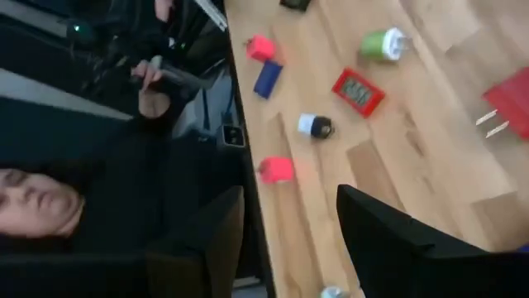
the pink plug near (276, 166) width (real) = 5.1 centimeters
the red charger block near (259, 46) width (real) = 5.2 centimeters
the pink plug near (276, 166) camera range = 39.2 centimeters
